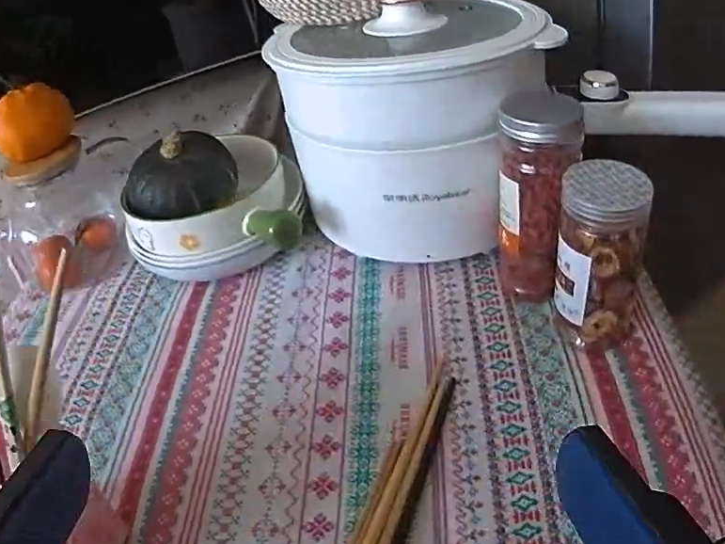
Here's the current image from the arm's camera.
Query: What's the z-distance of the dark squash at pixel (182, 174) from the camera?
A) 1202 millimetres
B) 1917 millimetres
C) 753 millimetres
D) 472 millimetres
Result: D)
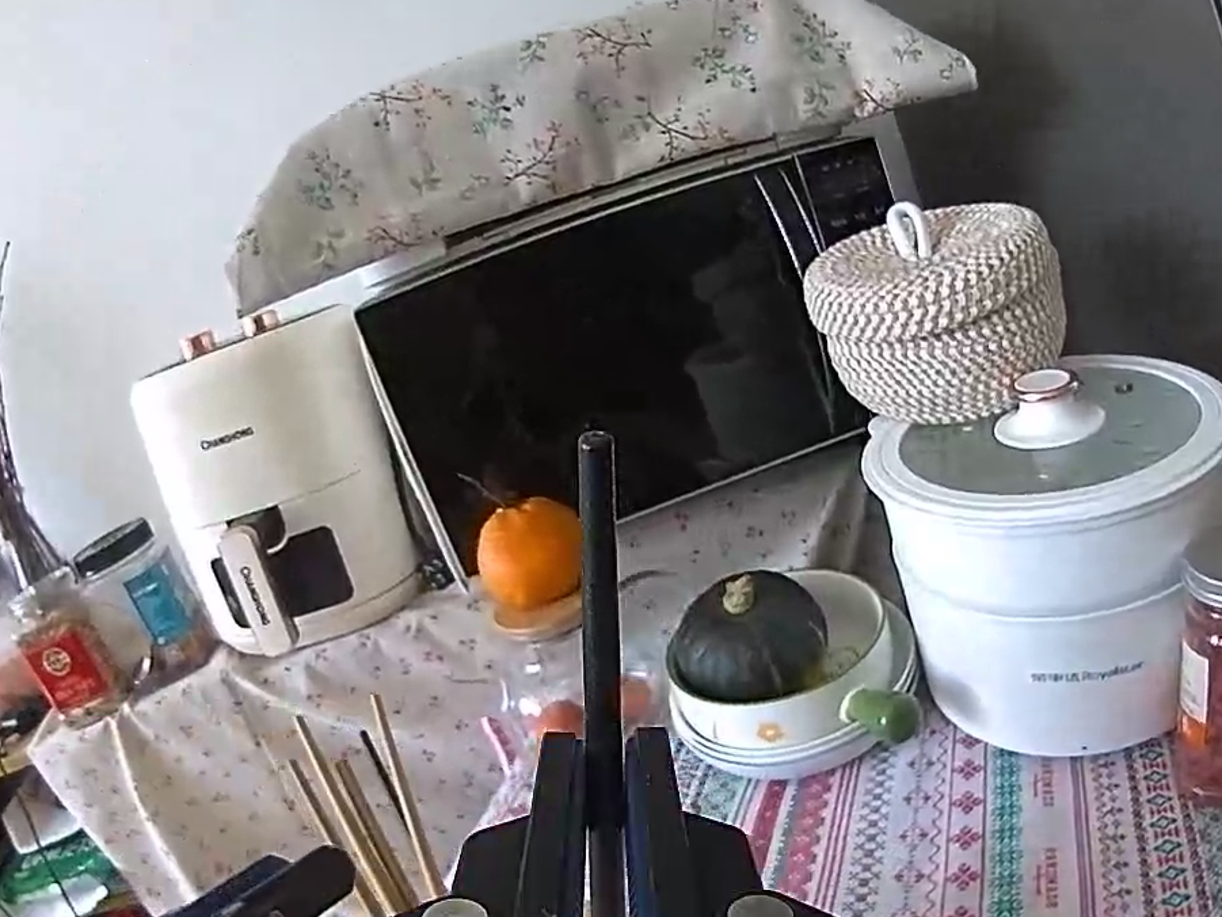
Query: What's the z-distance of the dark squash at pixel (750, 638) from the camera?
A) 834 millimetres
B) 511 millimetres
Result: B)
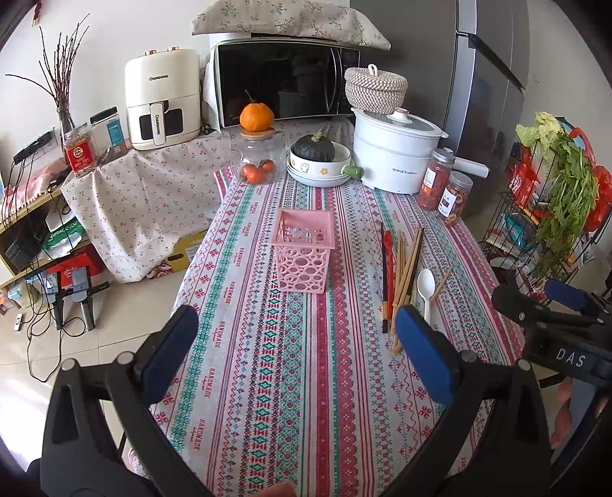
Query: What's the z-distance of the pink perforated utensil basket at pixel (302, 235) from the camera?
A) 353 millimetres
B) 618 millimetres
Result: A)
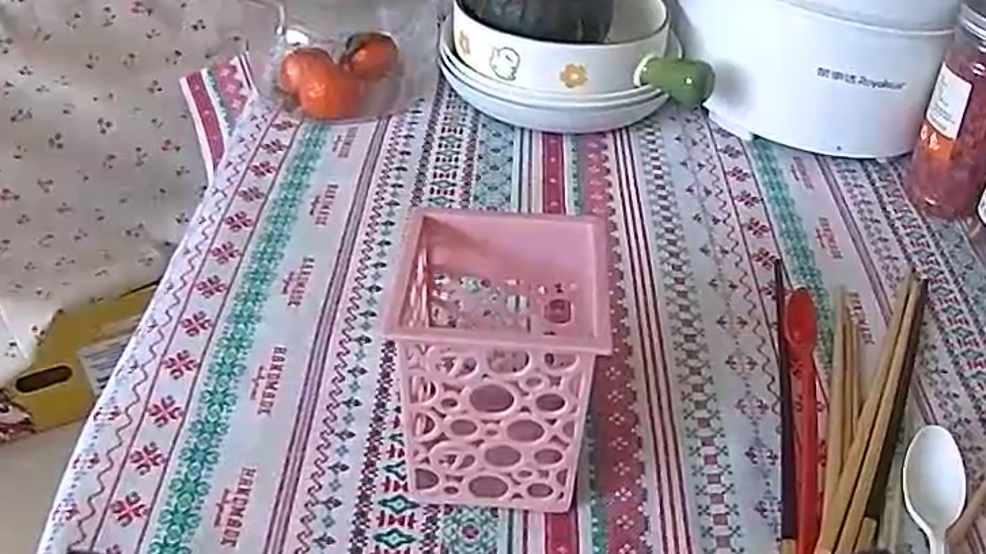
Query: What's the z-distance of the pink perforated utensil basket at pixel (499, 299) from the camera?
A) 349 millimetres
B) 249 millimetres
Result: A)
